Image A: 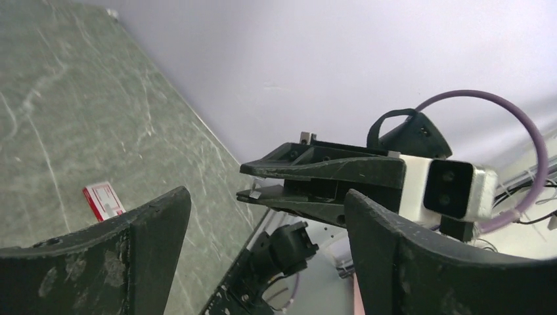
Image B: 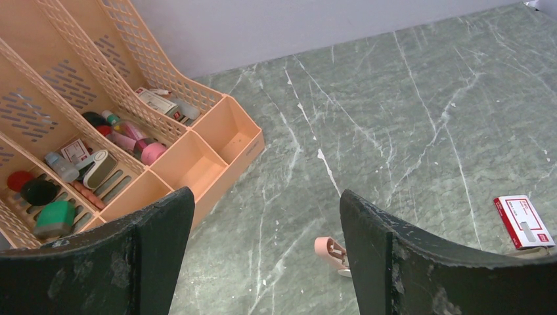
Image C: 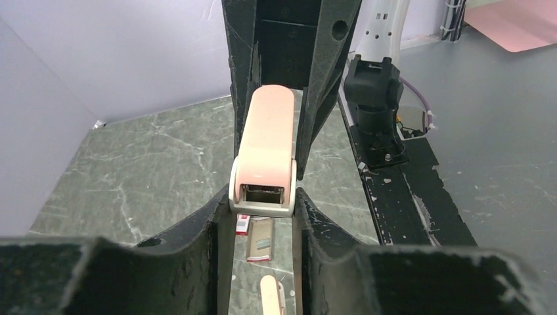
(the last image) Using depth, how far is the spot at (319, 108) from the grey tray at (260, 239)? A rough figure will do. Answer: 0.34 m.
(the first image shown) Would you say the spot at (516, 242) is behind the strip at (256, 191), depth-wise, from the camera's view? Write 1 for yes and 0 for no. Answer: 1
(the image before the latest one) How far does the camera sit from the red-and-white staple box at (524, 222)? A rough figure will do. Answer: 0.36 m.
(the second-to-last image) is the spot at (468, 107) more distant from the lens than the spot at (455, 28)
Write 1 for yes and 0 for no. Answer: 0
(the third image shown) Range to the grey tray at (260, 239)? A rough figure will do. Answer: 0.46 m.
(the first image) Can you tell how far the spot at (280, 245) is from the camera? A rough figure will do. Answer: 0.53 m.
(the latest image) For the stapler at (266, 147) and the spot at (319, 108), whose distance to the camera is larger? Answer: The spot at (319, 108).
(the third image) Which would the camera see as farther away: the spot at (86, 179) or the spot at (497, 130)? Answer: The spot at (86, 179).
